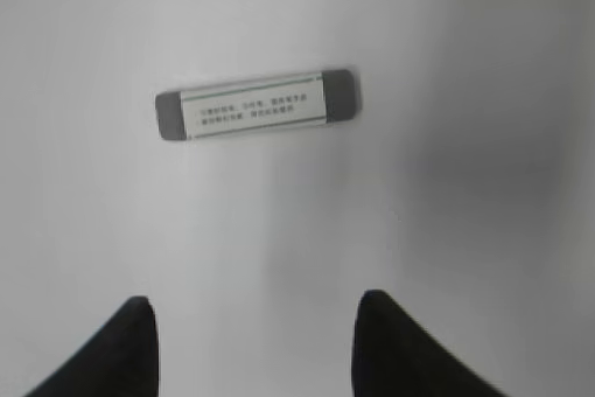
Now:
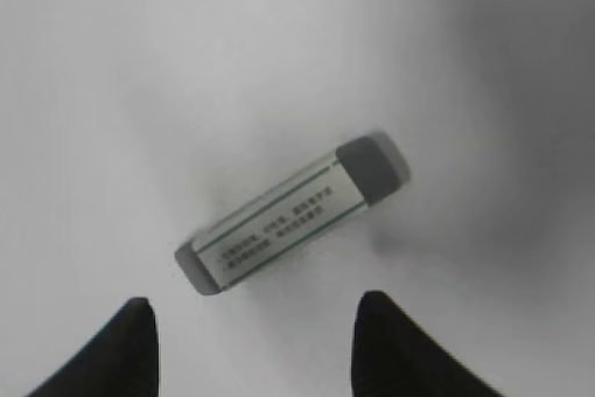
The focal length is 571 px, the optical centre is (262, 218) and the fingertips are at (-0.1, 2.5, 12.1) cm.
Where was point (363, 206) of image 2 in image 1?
[324, 119]
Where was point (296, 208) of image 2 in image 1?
[274, 99]
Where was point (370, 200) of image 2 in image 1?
[332, 117]
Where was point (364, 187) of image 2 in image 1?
[330, 106]
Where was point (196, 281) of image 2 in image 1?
[167, 123]
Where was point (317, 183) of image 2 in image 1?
[298, 88]
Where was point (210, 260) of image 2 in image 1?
[189, 111]
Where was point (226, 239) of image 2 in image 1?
[209, 100]
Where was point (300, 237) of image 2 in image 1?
[269, 123]
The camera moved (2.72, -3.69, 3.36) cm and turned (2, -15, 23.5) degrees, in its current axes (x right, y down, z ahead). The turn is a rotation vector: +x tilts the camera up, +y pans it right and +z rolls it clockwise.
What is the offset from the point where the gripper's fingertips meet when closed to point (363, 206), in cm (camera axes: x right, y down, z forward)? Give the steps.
Match in image 1: (324, 119)
Lens distortion: small
With the camera's turn undone = (324, 119) rotated by (-2, 15, -23.5) degrees = (434, 86)
Parallax in y = 86 − 206 = -120 px
Pixels from centre = 86 − 218 = -132 px
Depth = (focal length × move down − pixels from centre × move ahead) ÷ parallax = (571 × (-3.69) − (-132) × 3.36) ÷ (-120) = (-2106.99 − (-443.52)) ÷ (-120) = -1663.47 ÷ (-120) = 13.9 cm
Right of the camera = (x − centre x) × depth ÷ focal length = (363 − 262) × 13.9 ÷ 571 = 2.5 cm
Down from the camera = (y − centre y) × depth ÷ focal length = (206 − 218) × 13.9 ÷ 571 = -0.3 cm
From the fingertips = (right, down, depth) − fingertips = (2.5, -0.3, 13.9) − (-0.1, 2.5, 12.1) = (2.6, -2.8, 1.8) cm
Between the fingers? no
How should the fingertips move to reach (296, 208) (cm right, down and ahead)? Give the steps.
Match in image 1: (274, 99)
Lens distortion: small
With the camera's turn undone = (274, 99) rotated by (-2, 15, -23.5) degrees = (376, 90)
Parallax in y = 90 − 208 = -118 px
Pixels from centre = 90 − 218 = -128 px
Depth = (focal length × move down − pixels from centre × move ahead) ÷ parallax = (571 × (-3.69) − (-128) × 3.36) ÷ (-118) = (-2106.99 − (-430.08)) ÷ (-118) = -1676.91 ÷ (-118) = 14.2 cm
Right of the camera = (x − centre x) × depth ÷ focal length = (296 − 262) × 14.2 ÷ 571 = 0.8 cm
Down from the camera = (y − centre y) × depth ÷ focal length = (208 − 218) × 14.2 ÷ 571 = -0.2 cm
From the fingertips = (right, down, depth) − fingertips = (0.8, -0.2, 14.2) − (-0.1, 2.5, 12.1) = (0.9, -2.7, 2.1) cm
Between the fingers? no
